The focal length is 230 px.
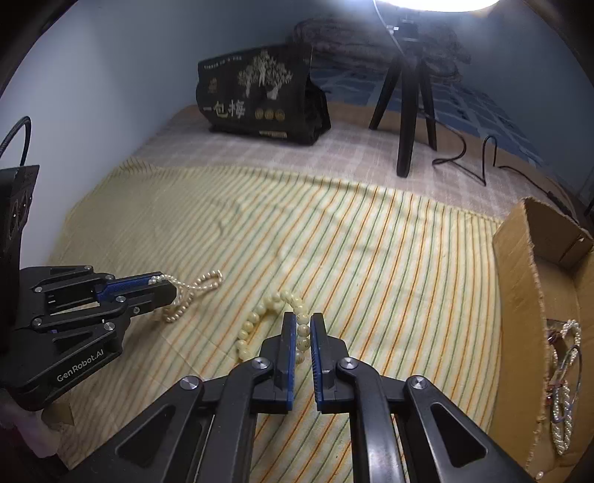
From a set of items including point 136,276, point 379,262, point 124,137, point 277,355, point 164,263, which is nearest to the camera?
point 277,355

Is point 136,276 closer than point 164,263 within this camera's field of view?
Yes

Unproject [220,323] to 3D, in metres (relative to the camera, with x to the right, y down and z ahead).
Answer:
(-0.059, 0.049, 0.160)

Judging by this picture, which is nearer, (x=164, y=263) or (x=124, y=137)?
(x=164, y=263)

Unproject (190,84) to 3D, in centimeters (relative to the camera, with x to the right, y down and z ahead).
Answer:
(-29.8, -47.8, 44.0)

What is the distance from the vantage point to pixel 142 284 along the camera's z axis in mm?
133

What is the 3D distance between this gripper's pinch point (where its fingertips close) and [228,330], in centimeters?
6.1

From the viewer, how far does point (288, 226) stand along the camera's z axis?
0.204 metres

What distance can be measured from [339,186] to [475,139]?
0.344 metres

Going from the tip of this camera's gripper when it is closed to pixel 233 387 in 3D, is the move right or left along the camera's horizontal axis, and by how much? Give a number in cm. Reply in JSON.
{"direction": "left", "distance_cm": 2.3}

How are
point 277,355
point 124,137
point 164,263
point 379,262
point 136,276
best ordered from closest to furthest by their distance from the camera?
point 277,355 → point 136,276 → point 379,262 → point 164,263 → point 124,137

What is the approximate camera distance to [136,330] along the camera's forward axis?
0.161 meters

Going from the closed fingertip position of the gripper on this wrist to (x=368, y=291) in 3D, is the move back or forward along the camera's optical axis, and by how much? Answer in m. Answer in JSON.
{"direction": "forward", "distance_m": 0.033}

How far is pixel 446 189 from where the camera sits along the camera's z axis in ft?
0.723

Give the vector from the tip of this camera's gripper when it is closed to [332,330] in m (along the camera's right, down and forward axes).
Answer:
(0.022, 0.012, 0.021)

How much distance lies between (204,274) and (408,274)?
0.553ft

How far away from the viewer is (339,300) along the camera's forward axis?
0.526ft

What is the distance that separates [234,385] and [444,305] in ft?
0.509

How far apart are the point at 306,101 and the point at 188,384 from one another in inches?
11.92

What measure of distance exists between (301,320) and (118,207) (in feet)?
1.064

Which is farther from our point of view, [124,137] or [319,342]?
[124,137]

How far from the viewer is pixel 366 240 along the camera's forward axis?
18.7 centimetres

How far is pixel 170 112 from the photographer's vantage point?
0.435 meters

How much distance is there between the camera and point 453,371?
118 millimetres

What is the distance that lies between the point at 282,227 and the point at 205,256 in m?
0.076

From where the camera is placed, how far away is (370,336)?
0.144 m

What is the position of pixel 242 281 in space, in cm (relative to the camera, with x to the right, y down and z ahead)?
(-4.5, 1.9, 17.8)
